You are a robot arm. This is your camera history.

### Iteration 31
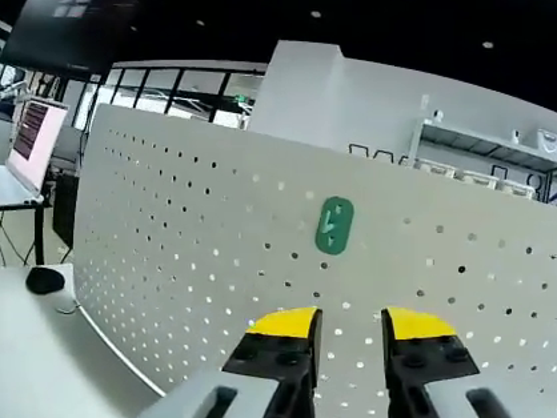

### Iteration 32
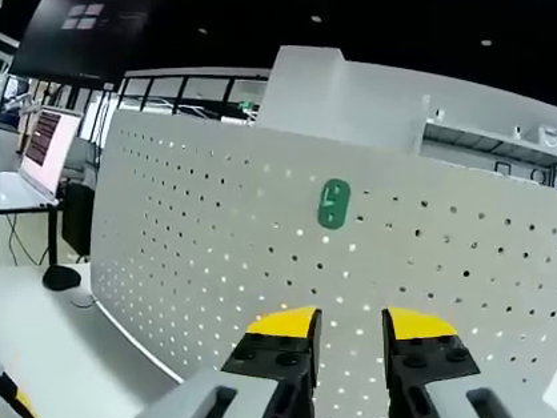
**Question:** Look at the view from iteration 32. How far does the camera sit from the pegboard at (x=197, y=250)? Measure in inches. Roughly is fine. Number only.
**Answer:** 13

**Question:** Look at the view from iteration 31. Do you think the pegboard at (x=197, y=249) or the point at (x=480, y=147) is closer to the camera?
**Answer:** pegboard at (x=197, y=249)

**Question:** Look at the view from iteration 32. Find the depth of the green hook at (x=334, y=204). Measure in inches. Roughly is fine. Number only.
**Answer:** 10

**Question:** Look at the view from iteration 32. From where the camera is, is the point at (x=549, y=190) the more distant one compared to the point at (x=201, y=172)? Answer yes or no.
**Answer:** no

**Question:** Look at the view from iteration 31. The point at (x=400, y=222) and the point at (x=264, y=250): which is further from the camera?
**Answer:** point at (x=264, y=250)

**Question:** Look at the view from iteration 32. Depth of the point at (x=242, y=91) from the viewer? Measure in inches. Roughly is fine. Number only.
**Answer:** 154

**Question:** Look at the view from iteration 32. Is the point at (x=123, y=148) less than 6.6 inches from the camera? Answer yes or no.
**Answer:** no

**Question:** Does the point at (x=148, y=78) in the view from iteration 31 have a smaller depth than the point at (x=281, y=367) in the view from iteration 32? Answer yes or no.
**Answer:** no

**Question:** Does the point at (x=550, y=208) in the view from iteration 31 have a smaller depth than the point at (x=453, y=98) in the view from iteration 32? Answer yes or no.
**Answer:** yes

